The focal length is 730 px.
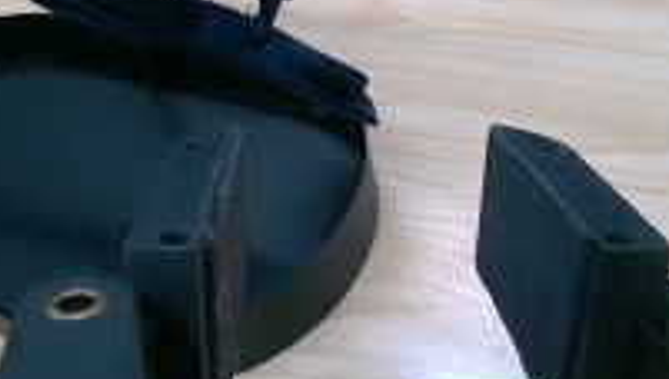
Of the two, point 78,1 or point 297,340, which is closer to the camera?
point 78,1

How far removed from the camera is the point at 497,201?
0.10 meters

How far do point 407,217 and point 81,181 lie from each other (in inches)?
5.96

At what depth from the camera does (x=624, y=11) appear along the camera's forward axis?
338 millimetres

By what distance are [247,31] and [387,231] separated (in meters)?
0.09

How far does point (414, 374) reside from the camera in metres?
0.23

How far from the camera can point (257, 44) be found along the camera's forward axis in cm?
23.6

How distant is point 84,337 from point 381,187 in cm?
23.0

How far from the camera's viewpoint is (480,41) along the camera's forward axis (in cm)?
34.3

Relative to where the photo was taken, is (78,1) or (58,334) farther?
(78,1)

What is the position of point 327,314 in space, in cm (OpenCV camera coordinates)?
(-0.3, 4.3, 25.3)

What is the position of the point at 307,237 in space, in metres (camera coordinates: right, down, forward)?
(-0.010, 0.018, 0.275)

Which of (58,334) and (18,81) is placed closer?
(58,334)

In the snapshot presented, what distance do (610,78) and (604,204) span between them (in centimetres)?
24.8

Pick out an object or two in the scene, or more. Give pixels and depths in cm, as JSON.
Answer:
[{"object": "dark strap", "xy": [201, 11], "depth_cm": 23.0}]

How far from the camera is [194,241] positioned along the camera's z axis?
7.4cm

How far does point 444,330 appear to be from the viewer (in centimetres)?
24.1

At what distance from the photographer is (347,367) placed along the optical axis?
23.8 centimetres
